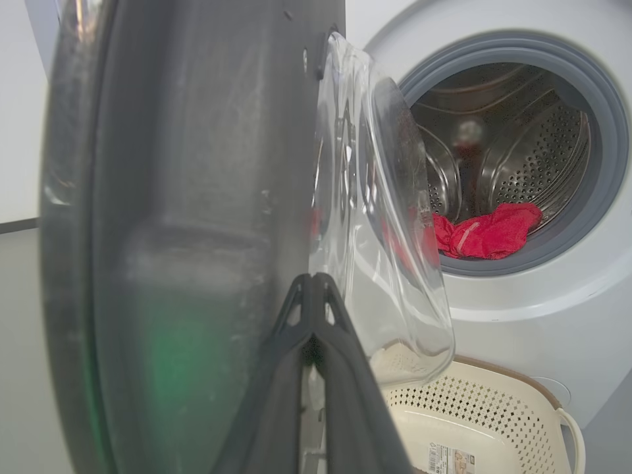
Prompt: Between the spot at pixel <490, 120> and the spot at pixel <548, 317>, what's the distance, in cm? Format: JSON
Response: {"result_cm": 45.5}

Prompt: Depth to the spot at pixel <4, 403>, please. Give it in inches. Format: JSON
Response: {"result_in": 24.5}

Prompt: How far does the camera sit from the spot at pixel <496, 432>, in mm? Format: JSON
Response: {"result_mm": 570}

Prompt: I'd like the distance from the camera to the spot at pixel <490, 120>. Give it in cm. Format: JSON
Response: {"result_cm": 72.1}

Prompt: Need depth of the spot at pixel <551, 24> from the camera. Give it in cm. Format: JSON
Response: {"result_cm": 35.7}

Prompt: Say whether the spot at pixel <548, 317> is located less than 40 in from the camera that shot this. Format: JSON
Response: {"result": true}

